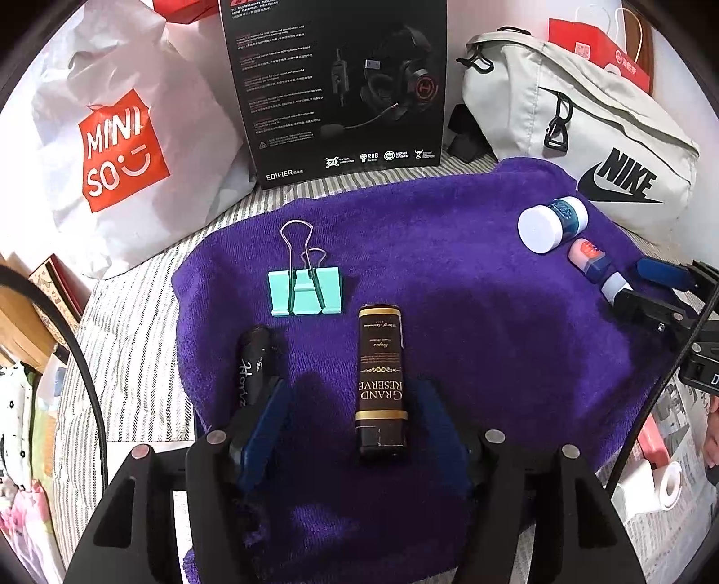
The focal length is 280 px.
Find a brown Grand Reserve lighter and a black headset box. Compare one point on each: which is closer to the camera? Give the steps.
Brown Grand Reserve lighter: pixel (380, 418), depth ≈ 11.2 cm
Black headset box: pixel (340, 86), depth ≈ 19.4 cm
Compare the depths: 11.2 < 19.4
Closer: brown Grand Reserve lighter
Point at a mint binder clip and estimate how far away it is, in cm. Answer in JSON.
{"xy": [308, 290], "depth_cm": 15.3}
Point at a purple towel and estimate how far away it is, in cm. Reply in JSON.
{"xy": [522, 343], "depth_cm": 13.6}
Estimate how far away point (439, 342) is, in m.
0.142
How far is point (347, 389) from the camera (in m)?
0.132
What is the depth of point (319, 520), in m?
0.093
